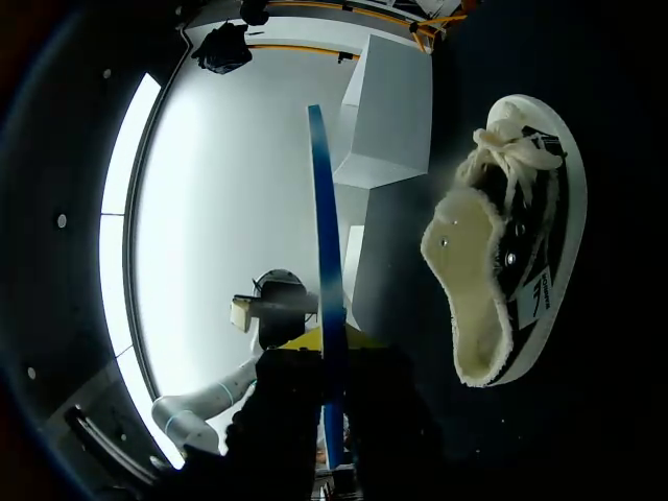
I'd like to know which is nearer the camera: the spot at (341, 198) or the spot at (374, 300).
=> spot at (374, 300)
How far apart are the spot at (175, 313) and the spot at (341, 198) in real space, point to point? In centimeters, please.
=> 161.1
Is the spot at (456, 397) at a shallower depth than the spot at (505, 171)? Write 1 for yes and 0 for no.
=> 0
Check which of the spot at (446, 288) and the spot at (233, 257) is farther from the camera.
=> spot at (233, 257)
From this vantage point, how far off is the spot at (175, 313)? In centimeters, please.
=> 139.2
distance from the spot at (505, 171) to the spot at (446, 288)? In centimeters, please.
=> 10.2
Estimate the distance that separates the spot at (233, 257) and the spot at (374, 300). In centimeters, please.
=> 122.2
